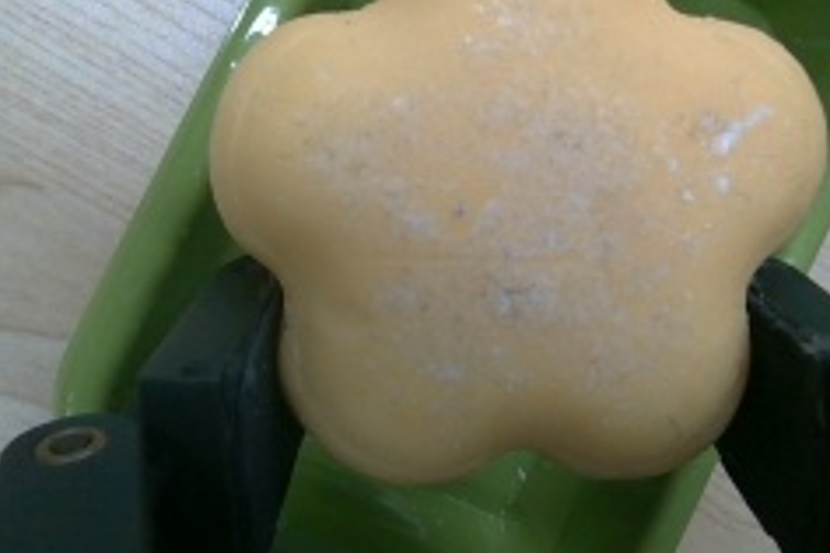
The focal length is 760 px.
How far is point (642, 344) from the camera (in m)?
0.07
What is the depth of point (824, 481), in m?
0.07
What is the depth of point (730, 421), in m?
0.08
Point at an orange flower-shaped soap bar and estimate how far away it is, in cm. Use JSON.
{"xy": [523, 176], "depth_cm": 6.9}
